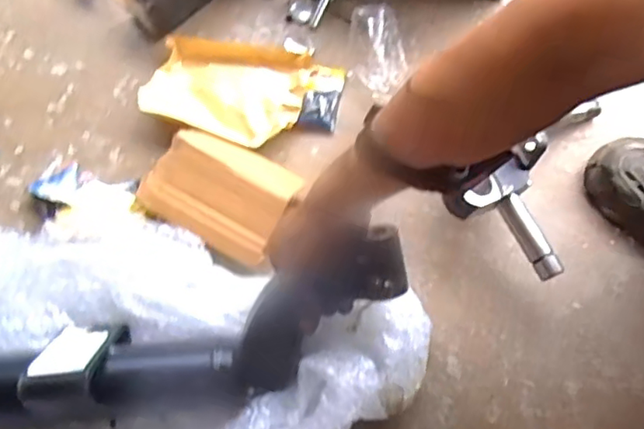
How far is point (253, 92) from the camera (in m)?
0.681
